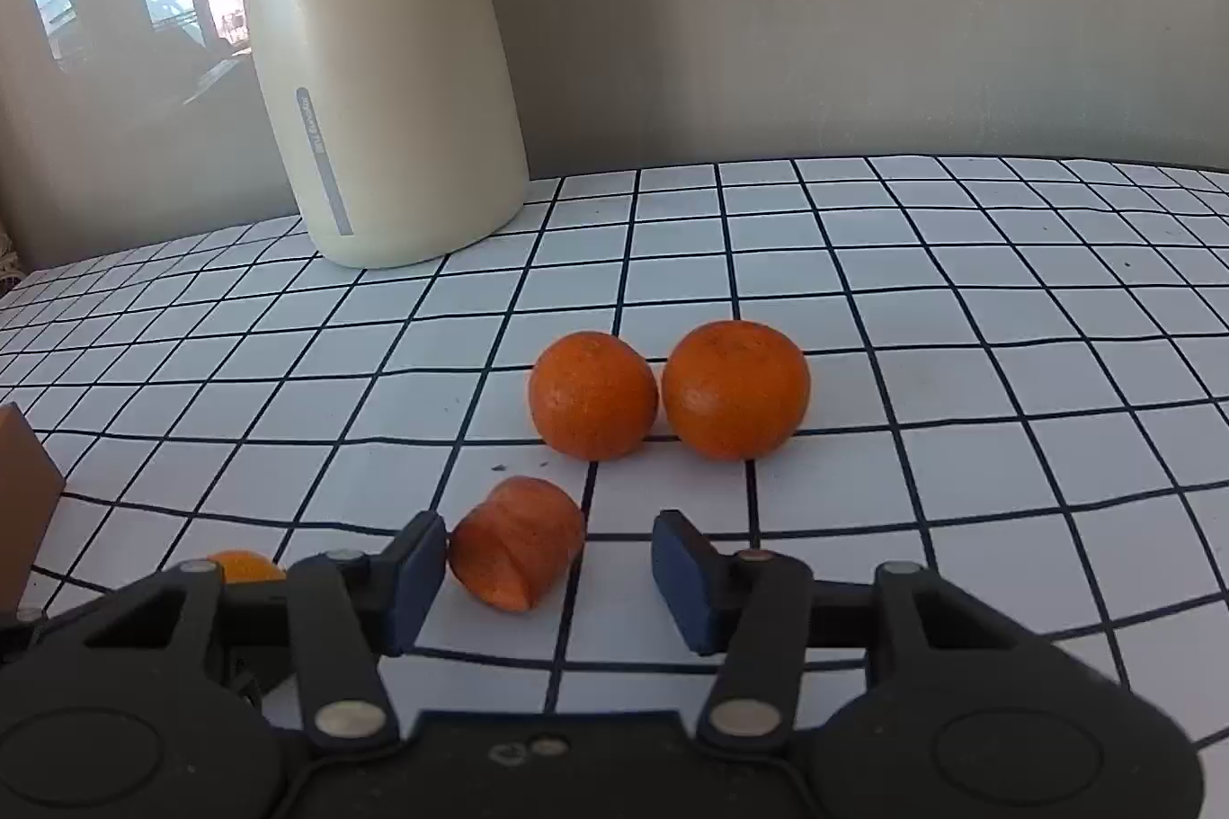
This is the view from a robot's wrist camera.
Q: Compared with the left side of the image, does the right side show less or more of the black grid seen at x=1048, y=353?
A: more
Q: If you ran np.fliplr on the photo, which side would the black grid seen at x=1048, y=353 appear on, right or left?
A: left
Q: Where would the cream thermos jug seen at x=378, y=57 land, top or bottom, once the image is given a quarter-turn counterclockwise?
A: bottom
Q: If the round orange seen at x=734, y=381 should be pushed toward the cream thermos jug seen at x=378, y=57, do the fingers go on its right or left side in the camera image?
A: right
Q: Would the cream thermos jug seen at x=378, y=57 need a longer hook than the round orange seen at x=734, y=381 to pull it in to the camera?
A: yes
